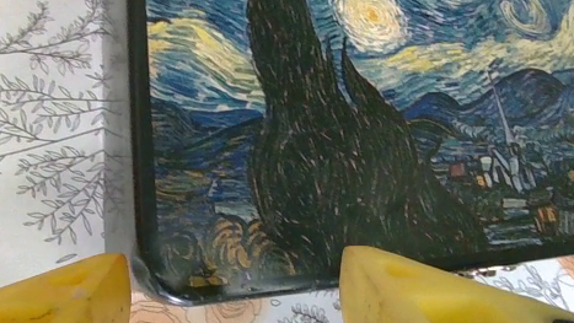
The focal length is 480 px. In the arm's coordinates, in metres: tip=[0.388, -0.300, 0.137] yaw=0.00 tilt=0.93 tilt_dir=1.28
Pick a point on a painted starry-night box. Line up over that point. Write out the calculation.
Painted starry-night box: pixel (347, 49)
Where the gripper would land: (191, 283)
Error right in the picture ≈ 0.054 m
Error up in the picture ≈ 0.076 m
Picture right, in the arm's axes = (cos(yaw), sin(yaw)) = (cos(0.00), sin(0.00)) = (1.000, 0.000)
Picture up, in the arm's axes = (-sin(yaw), cos(yaw)) = (0.000, 1.000)
Move = error right · picture right + error up · picture up = 0.054 · (1.000, 0.000) + 0.076 · (0.000, 1.000) = (0.054, 0.076) m
Goal = tip + move = (0.388, -0.300) + (0.054, 0.076) = (0.442, -0.224) m
Distance to move = √(0.054² + 0.076²) = 0.093 m
Lined up before the move (within 0.02 m)? 0.093 ≥ 0.02, so no
